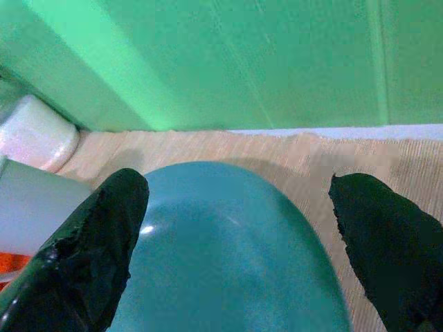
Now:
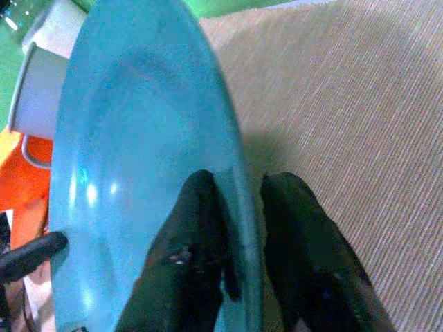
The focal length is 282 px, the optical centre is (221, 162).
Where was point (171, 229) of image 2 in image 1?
on the gripper
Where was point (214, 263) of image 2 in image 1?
on the gripper
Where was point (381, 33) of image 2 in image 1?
[323, 170]
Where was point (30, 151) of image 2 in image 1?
out of view
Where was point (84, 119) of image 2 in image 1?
hidden
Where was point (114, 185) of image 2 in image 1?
hidden
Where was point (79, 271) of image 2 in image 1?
out of view
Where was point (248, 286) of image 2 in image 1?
moved
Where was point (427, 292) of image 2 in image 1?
out of view
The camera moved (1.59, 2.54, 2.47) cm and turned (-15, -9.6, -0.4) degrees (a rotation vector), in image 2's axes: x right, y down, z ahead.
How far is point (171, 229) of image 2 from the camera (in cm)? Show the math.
Match in image 1: it moves with the camera, so can't triangulate
Depth by eye ≈ 6.8 cm
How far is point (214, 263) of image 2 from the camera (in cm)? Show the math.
Match in image 1: it moves with the camera, so can't triangulate
Depth by eye ≈ 6.5 cm
